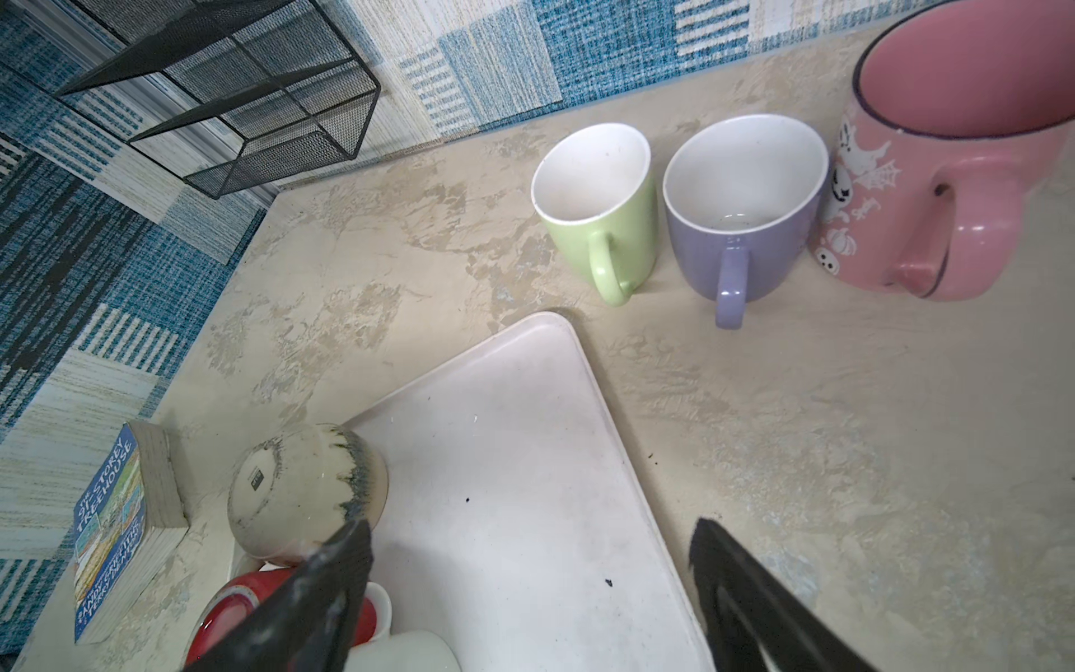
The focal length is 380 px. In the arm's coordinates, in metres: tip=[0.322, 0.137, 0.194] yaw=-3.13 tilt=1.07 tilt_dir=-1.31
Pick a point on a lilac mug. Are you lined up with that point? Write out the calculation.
Lilac mug: pixel (744, 176)
Where the gripper would land if lowered vertically: (645, 565)
Offset right in the picture ≈ 0.114 m
Offset up in the picture ≈ 0.221 m
Picture right, in the arm's axes = (cos(yaw), sin(yaw)) = (cos(-3.13), sin(-3.13)) = (-1.000, -0.012)
Picture up, in the arm's axes = (-sin(yaw), cos(yaw)) = (0.012, -1.000)
Move = offset right × picture right + offset up × picture up = 0.114 × (-1.000, -0.012) + 0.221 × (0.012, -1.000) = (-0.111, -0.222) m
Target = tip + move = (0.322, 0.137) + (-0.111, -0.222) = (0.211, -0.085) m
Distance to move = √((-0.111)² + (-0.222)²) = 0.248 m
Lined up (within 0.02 m)? 0.248 ≥ 0.02, so no
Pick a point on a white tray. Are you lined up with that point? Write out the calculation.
White tray: pixel (494, 570)
Where the gripper would land if lowered vertically: (645, 565)
Offset right in the picture ≈ -0.105 m
Offset up in the picture ≈ -0.001 m
Picture right, in the arm's axes = (cos(yaw), sin(yaw)) = (cos(-3.13), sin(-3.13)) = (-1.000, -0.012)
Picture up, in the arm's axes = (-sin(yaw), cos(yaw)) = (0.012, -1.000)
Move = offset right × picture right + offset up × picture up = -0.105 × (-1.000, -0.012) + (-0.001) × (0.012, -1.000) = (0.105, 0.002) m
Target = tip + move = (0.322, 0.137) + (0.105, 0.002) = (0.427, 0.139) m
Distance to move = √(0.105² + 0.002²) = 0.105 m
Lined up (within 0.02 m)? 0.105 ≥ 0.02, so no
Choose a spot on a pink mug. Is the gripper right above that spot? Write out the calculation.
Pink mug: pixel (961, 108)
Where the gripper would land if lowered vertically: (645, 565)
Offset right in the picture ≈ 0.212 m
Offset up in the picture ≈ 0.197 m
Picture right, in the arm's axes = (cos(yaw), sin(yaw)) = (cos(-3.13), sin(-3.13)) = (-1.000, -0.012)
Picture up, in the arm's axes = (-sin(yaw), cos(yaw)) = (0.012, -1.000)
Move = offset right × picture right + offset up × picture up = 0.212 × (-1.000, -0.012) + 0.197 × (0.012, -1.000) = (-0.210, -0.200) m
Target = tip + move = (0.322, 0.137) + (-0.210, -0.200) = (0.112, -0.063) m
Distance to move = √((-0.210)² + (-0.200)²) = 0.290 m
Lined up (within 0.02 m)? 0.290 ≥ 0.02, so no
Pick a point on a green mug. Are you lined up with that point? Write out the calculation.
Green mug: pixel (591, 187)
Where the gripper would land if lowered vertically: (645, 565)
Offset right in the picture ≈ 0.008 m, after correcting for the viewing angle (in raw pixels, the point is left of the landing spot)
Offset up in the picture ≈ 0.241 m
Picture right, in the arm's axes = (cos(yaw), sin(yaw)) = (cos(-3.13), sin(-3.13)) = (-1.000, -0.012)
Picture up, in the arm's axes = (-sin(yaw), cos(yaw)) = (0.012, -1.000)
Move = offset right × picture right + offset up × picture up = 0.008 × (-1.000, -0.012) + 0.241 × (0.012, -1.000) = (-0.005, -0.241) m
Target = tip + move = (0.322, 0.137) + (-0.005, -0.241) = (0.317, -0.104) m
Distance to move = √((-0.005)² + (-0.241)²) = 0.241 m
Lined up (within 0.02 m)? 0.241 ≥ 0.02, so no
